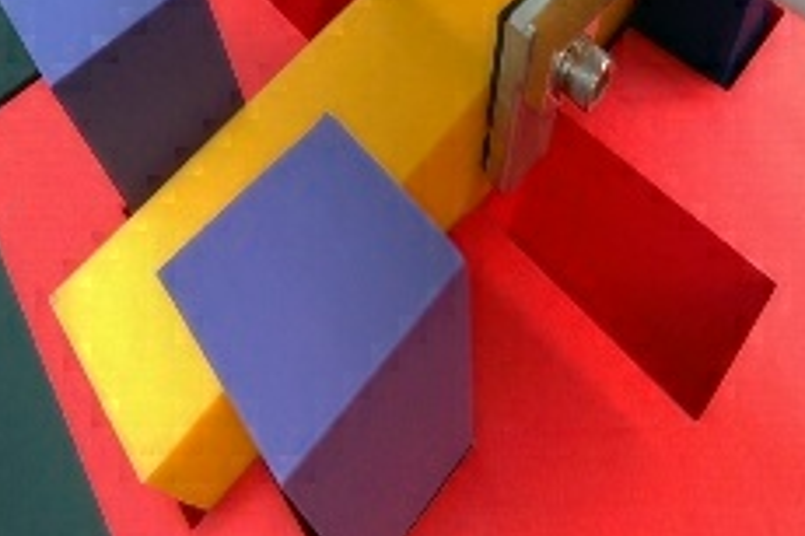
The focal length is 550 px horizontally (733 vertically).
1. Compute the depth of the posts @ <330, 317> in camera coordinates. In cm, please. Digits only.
6.9
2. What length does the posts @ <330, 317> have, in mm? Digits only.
56
